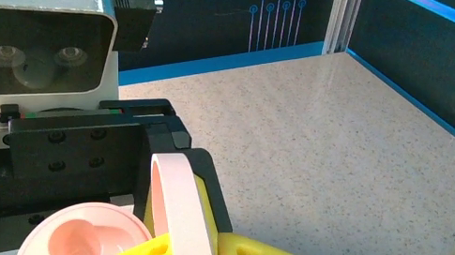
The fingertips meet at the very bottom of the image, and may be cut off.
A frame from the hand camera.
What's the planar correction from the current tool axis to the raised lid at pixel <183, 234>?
left 0.5 cm, up 1.6 cm
